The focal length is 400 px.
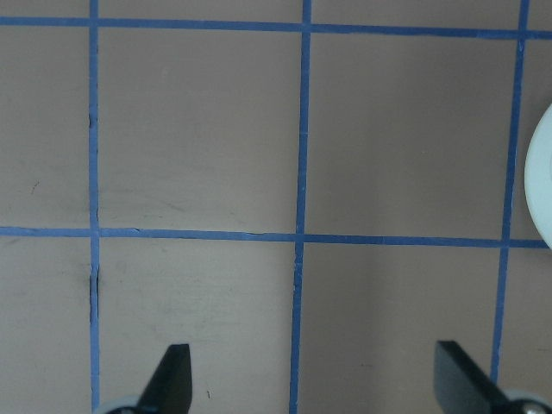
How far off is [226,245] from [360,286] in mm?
165

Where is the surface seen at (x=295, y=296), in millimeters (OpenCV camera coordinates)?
(19, 107, 473)

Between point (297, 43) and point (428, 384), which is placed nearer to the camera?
point (297, 43)

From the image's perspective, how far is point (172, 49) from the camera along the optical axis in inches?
17.79

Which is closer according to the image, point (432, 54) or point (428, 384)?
point (432, 54)

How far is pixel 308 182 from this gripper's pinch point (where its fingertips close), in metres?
0.315

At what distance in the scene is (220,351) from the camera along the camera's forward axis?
479mm

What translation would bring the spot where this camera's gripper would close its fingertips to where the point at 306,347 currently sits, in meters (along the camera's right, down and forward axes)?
(0.020, 0.110, 0.318)

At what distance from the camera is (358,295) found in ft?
1.550

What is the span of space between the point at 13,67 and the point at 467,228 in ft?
1.822

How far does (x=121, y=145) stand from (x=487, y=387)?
17.37 inches

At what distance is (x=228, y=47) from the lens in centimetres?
45.1

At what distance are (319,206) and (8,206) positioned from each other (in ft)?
1.199

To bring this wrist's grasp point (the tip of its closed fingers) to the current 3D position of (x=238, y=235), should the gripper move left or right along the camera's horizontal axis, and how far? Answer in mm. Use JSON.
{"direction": "left", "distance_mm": 60}

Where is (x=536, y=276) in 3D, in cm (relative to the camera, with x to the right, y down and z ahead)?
(30.3, 8.3, 46.9)

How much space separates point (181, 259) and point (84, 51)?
0.860 ft

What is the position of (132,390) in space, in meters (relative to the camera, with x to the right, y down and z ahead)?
(-0.179, 0.224, 0.484)

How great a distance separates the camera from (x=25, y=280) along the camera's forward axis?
474mm

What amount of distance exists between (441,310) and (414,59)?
0.965ft

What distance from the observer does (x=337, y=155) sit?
0.460 m

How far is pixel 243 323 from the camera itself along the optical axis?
476mm

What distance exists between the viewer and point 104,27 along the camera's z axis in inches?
17.73

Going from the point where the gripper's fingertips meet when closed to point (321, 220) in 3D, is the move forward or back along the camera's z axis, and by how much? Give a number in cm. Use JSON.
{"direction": "forward", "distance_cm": 30.6}

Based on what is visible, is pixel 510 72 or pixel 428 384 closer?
pixel 510 72

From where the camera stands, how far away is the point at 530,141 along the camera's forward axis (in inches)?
18.01
